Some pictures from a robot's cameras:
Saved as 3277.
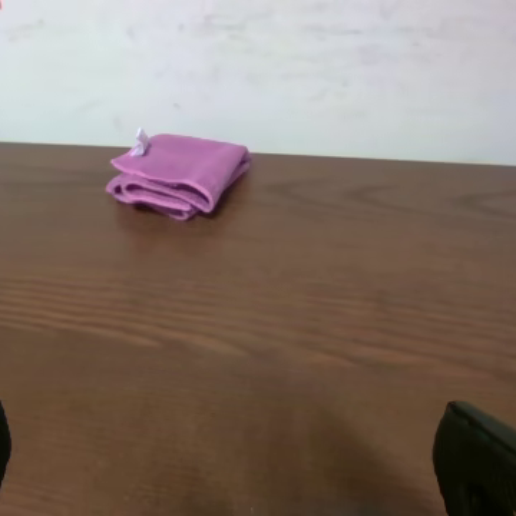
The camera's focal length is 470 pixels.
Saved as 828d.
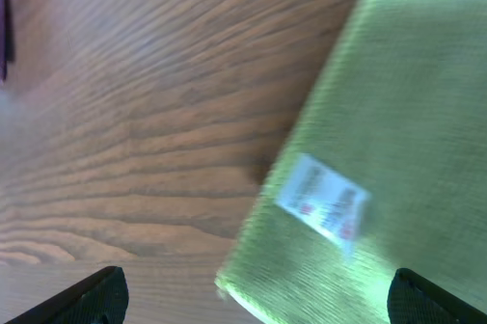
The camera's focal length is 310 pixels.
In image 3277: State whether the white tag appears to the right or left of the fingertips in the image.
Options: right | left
left
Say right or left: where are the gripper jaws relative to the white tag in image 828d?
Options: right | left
left
